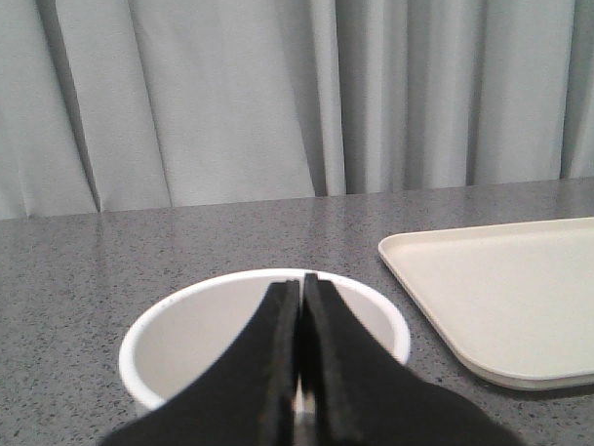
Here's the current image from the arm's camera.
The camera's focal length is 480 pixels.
**Question:** Check whether the distance from the camera to point <180, 141> exceeds 40 cm. Reply YES or NO.
**Answer:** YES

**Question:** What distance separates point <546, 320> from the camera?
**Answer:** About 32 cm

**Question:** What depth would a depth sensor at the camera report for point <228, 96>?
**Answer:** About 59 cm

